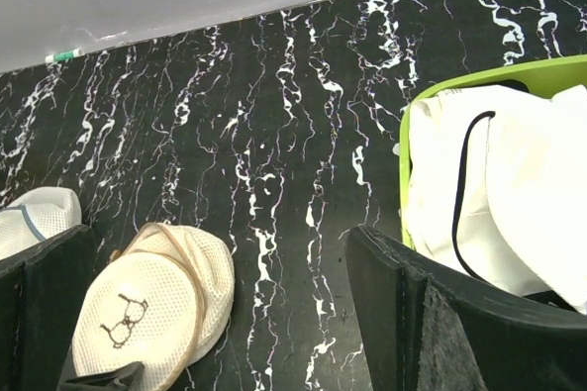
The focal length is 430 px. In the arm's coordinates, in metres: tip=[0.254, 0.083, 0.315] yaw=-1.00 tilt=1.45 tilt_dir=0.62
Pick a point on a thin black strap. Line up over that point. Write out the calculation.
Thin black strap: at (485, 115)
Going straight down, the gripper lands at: (343, 368)
Offset right in the image ≈ 0.138 m
Offset up in the image ≈ 0.130 m
Image right, in the arm's axes = (cos(yaw), sin(yaw)) = (cos(-1.00), sin(-1.00)) = (0.540, -0.841)
Image up, in the arm's axes = (-sin(yaw), cos(yaw)) = (0.841, 0.540)
Move = offset right × image right + offset up × image up = 0.138 × (0.540, -0.841) + 0.130 × (0.841, 0.540) = (0.184, -0.046) m
Target = tip + move = (0.254, 0.083) + (0.184, -0.046) = (0.438, 0.037) m
Length of the move = √(0.184² + (-0.046)²) = 0.190 m
Already lined up (within 0.02 m)? 0.190 ≥ 0.02, so no
